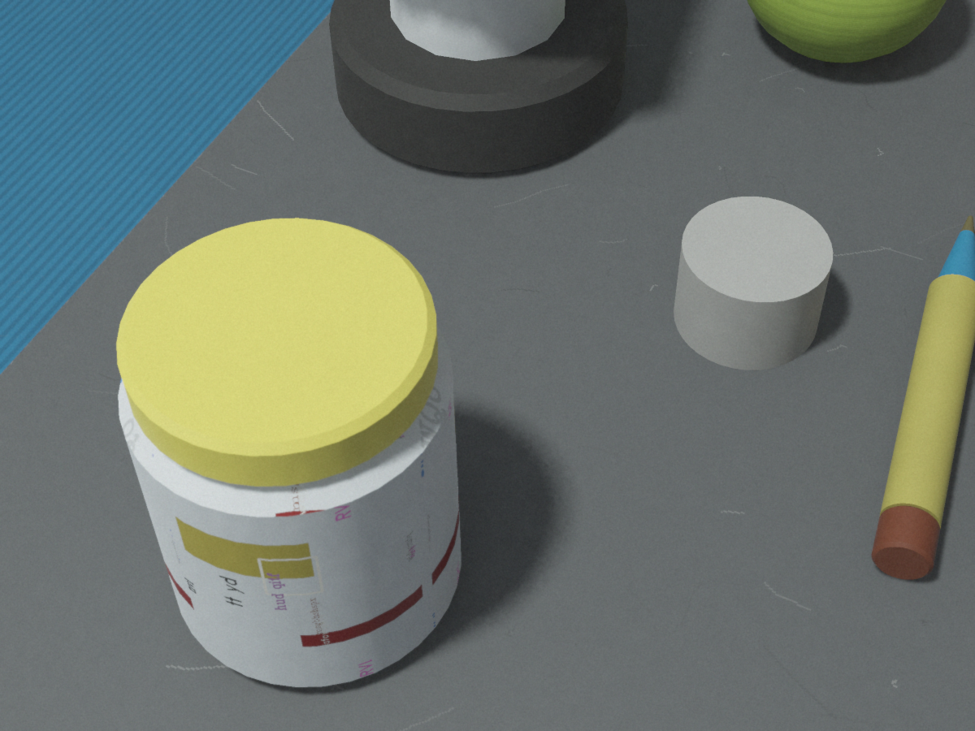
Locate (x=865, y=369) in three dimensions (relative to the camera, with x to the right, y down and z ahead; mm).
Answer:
(117, 1, 463)

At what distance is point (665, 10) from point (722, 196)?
107 mm

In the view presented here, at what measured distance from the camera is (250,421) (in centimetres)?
32.2

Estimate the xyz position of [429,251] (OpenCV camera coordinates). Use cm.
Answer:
(-1.9, -3.8, 50.0)

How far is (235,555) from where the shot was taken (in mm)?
344

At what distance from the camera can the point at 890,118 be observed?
54.1 cm

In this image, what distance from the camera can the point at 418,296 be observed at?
1.134ft

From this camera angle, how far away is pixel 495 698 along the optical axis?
392 mm

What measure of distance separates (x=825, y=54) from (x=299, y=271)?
26.6 centimetres

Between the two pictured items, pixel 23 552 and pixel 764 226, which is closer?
pixel 23 552

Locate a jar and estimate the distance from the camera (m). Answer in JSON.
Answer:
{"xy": [296, 447], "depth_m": 0.319}

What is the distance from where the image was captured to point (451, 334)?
47.5 cm

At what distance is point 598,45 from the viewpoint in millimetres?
514

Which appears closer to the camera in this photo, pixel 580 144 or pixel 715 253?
pixel 715 253

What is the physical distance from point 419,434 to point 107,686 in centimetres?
12.2

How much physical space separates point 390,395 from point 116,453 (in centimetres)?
15.0

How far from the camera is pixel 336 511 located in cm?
33.3

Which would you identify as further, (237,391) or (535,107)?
(535,107)
